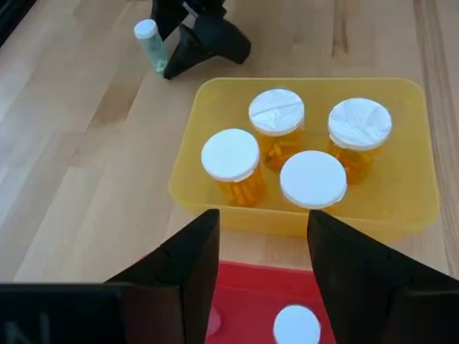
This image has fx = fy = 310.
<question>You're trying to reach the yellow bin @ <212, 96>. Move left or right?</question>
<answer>For the yellow bin @ <212, 96>, it's left.</answer>
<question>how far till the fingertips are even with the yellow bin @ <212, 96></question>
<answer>The yellow bin @ <212, 96> is 19.6 centimetres ahead.</answer>
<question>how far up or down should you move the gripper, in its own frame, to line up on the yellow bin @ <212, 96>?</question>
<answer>It's 2.7 centimetres up in the gripper's frame.</answer>
